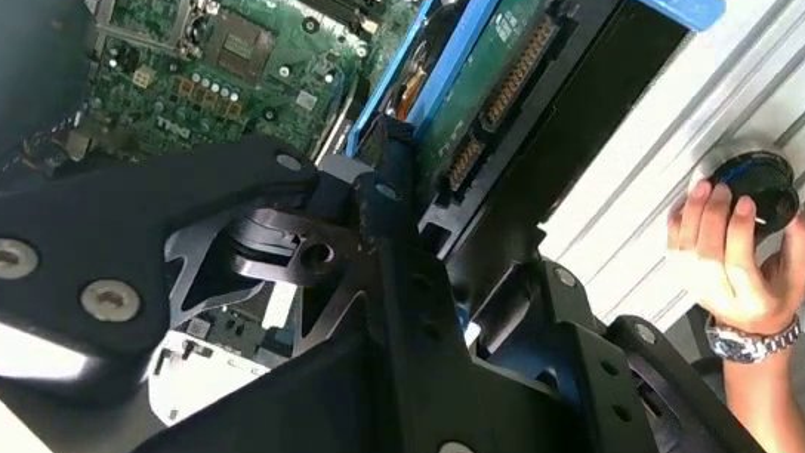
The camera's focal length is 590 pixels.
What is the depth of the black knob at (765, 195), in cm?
41.4
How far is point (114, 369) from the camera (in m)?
0.063
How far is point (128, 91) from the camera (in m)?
0.429
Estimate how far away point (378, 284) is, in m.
0.087
